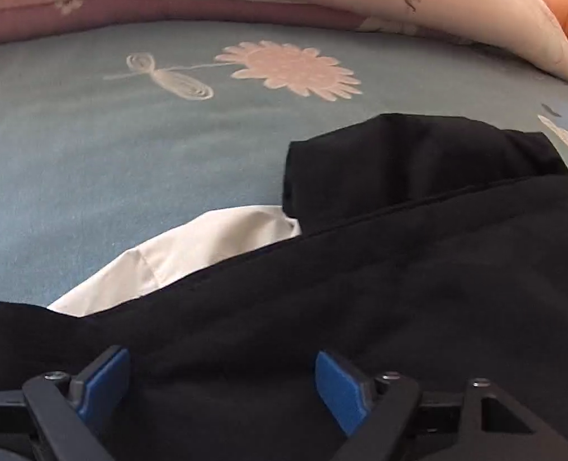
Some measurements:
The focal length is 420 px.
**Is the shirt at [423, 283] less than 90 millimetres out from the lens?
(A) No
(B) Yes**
A

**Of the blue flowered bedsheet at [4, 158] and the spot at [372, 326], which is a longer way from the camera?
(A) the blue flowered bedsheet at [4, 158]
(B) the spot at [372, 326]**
A

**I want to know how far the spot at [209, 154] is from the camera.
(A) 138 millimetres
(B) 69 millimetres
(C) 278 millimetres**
C

